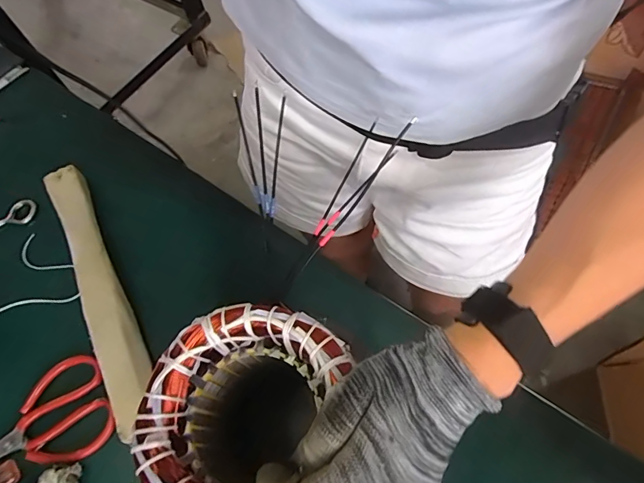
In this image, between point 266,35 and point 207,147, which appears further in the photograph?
point 207,147

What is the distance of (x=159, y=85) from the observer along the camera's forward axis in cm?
159.5

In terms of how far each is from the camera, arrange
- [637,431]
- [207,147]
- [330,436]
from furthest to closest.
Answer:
[207,147] → [637,431] → [330,436]

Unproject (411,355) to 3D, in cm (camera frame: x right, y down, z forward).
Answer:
(5.4, 6.9, 26.1)

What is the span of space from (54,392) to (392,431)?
0.373 meters

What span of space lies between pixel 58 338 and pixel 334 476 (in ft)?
1.286

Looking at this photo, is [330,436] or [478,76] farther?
[478,76]

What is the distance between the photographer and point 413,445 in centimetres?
23.5

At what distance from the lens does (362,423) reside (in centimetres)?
23.3

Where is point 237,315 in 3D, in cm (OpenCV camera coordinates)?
(-5.5, 4.8, 28.3)

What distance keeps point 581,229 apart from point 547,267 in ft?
0.094

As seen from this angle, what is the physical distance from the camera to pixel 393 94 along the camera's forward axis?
0.990ft

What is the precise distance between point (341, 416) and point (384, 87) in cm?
21.3

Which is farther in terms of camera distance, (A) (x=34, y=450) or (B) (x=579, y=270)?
(A) (x=34, y=450)

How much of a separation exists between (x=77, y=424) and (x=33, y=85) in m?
0.483

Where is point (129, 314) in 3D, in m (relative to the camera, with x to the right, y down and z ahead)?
(-0.204, 0.078, 0.460)

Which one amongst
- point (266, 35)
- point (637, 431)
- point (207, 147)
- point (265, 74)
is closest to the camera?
point (266, 35)

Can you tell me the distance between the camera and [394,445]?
0.749 feet

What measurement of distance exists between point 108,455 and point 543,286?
16.16 inches

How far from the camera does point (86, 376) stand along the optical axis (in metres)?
0.437

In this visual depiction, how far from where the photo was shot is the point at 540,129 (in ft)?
1.242

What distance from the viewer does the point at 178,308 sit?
505mm

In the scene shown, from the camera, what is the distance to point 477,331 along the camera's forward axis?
0.828 feet
